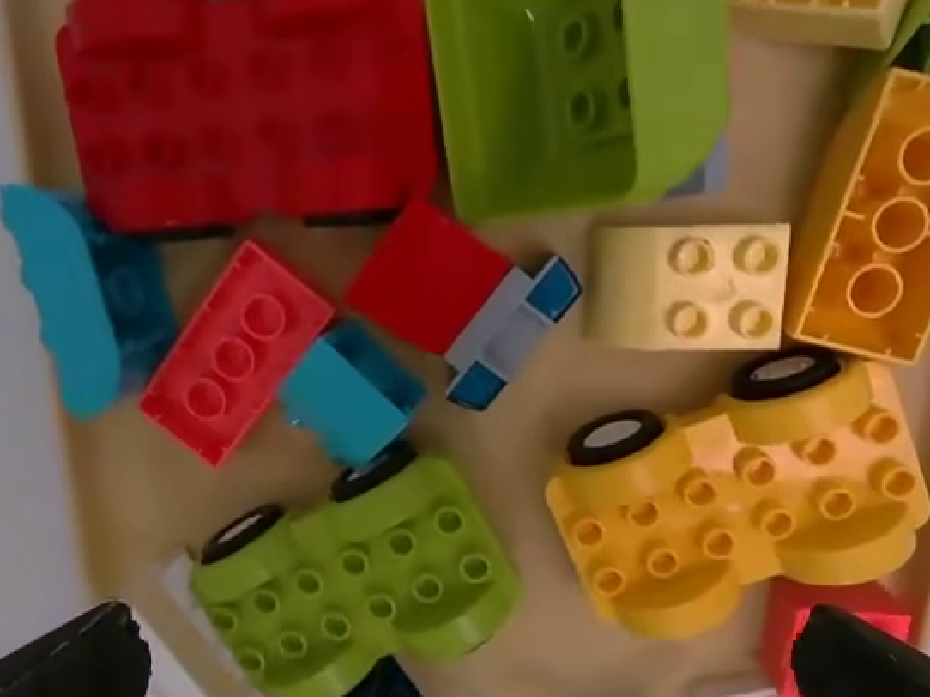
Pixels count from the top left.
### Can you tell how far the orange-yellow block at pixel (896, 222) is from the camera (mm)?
Close to 162 millimetres.

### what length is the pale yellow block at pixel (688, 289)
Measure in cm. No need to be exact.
About 5 centimetres, I think.

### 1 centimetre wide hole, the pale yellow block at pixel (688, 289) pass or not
no

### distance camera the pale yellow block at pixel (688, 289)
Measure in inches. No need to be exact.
7 inches from the camera.

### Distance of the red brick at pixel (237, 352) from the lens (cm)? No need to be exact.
It's 20 centimetres away.

